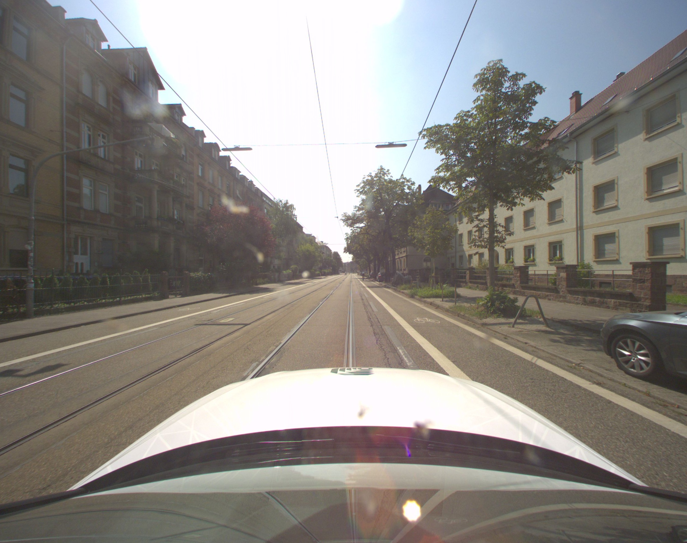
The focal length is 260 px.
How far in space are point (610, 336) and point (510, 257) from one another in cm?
2355

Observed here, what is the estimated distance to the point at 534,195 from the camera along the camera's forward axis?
31.1ft

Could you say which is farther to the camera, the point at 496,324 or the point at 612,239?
the point at 612,239

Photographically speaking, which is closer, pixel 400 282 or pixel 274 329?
pixel 274 329

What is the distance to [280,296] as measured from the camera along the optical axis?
17340mm

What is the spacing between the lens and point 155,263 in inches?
673

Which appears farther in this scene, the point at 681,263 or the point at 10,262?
the point at 10,262

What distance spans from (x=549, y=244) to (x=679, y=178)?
8.09m

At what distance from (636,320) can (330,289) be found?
1967 centimetres

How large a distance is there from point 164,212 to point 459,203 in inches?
975

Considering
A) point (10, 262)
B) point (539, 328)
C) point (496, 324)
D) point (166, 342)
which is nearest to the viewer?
point (166, 342)

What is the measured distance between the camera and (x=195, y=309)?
11192 millimetres

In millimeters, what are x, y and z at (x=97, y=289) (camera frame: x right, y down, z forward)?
(-11444, 891, 11740)

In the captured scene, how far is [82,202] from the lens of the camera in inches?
646

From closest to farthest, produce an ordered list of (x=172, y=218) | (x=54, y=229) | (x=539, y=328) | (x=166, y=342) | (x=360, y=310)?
1. (x=166, y=342)
2. (x=539, y=328)
3. (x=360, y=310)
4. (x=54, y=229)
5. (x=172, y=218)

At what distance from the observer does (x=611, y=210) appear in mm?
14695

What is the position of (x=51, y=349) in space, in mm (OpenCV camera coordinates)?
(-6192, 1639, 5357)

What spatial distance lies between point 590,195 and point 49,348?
24.7 metres

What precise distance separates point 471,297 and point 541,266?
36.0 feet

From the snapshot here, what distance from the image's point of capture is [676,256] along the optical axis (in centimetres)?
1176

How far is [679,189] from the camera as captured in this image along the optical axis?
11605 mm

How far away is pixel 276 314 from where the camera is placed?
9.46 metres

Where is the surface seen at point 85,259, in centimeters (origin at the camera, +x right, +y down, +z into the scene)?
(-1723, -68, 1687)
